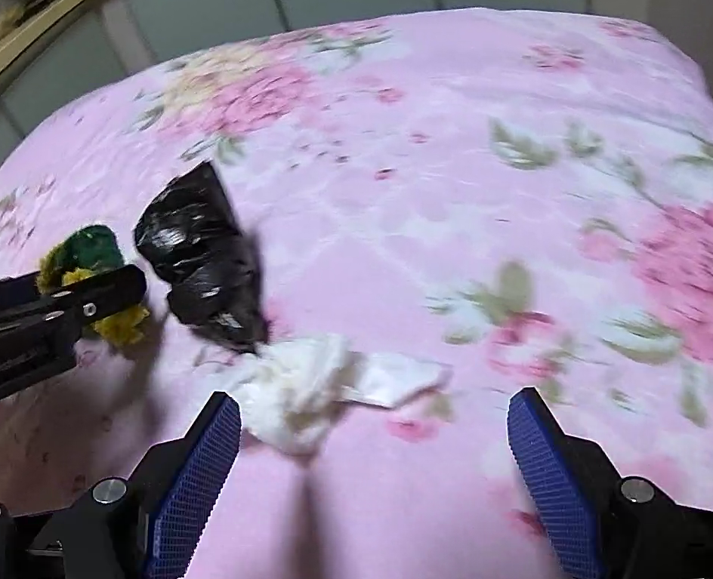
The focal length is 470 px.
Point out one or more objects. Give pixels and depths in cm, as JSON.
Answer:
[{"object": "black bag", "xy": [205, 263], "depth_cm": 18.5}, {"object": "scrubber", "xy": [92, 248], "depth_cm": 20.7}, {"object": "white tissue", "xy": [319, 384], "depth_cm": 15.2}]

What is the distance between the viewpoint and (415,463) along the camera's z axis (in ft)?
0.49

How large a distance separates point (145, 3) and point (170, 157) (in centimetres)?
92.3

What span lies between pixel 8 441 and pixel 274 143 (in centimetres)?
23.8

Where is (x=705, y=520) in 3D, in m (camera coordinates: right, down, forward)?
(0.068, 0.046, 0.063)

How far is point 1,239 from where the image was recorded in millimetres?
305

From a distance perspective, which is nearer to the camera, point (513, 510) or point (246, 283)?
point (513, 510)

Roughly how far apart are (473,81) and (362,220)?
12.7 cm

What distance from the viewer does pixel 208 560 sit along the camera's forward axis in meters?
0.14

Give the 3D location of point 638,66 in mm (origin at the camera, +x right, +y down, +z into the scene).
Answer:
(191, -152, 247)

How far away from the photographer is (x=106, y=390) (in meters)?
0.20

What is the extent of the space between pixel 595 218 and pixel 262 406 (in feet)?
0.51

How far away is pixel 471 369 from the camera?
16.3 cm

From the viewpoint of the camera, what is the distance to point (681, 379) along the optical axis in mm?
135

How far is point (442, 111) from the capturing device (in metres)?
0.25

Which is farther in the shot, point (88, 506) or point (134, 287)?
point (134, 287)

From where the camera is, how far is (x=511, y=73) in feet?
0.85

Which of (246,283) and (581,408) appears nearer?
(581,408)
